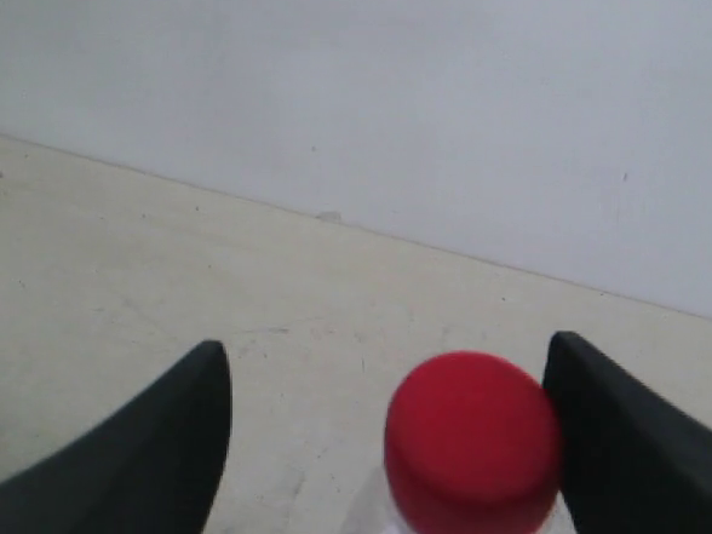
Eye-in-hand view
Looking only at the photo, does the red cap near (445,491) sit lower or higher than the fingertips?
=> lower
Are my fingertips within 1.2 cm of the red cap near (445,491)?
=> no
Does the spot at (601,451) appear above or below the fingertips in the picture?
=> below
